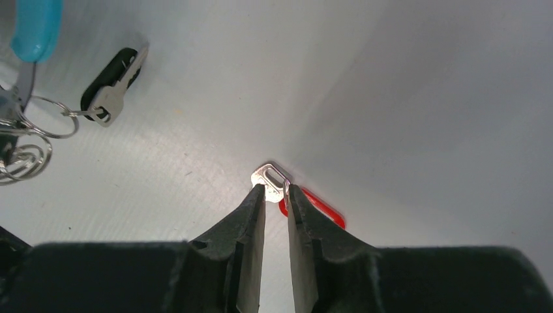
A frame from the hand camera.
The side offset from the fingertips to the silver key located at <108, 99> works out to 9.2 centimetres left.
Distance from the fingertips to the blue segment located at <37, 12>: 12.3 centimetres.
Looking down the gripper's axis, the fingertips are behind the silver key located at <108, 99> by 4.1 centimetres.
